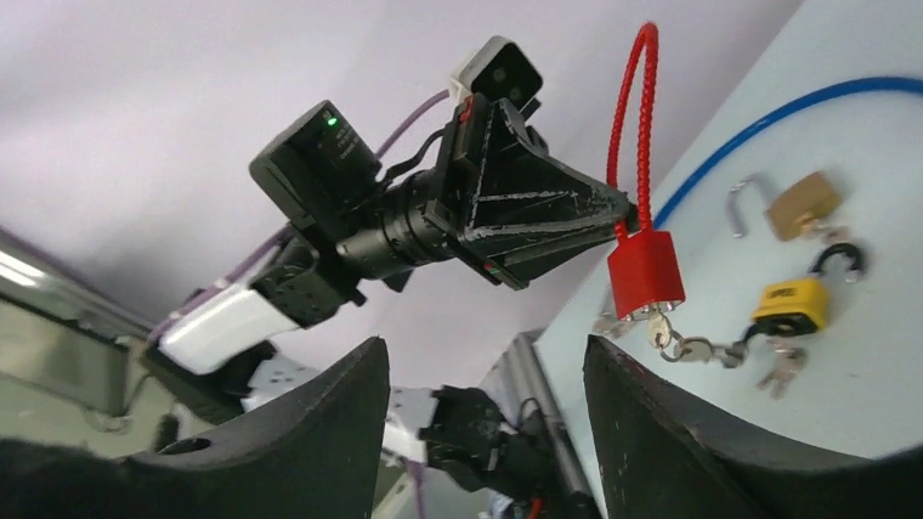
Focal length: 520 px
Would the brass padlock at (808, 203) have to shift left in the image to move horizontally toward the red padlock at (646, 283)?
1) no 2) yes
2
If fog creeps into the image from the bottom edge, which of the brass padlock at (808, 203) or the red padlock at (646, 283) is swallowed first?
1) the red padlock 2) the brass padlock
1
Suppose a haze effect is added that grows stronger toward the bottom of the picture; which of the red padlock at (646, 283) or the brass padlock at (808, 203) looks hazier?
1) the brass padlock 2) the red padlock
2
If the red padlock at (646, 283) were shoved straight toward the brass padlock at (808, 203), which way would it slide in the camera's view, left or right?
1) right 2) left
1
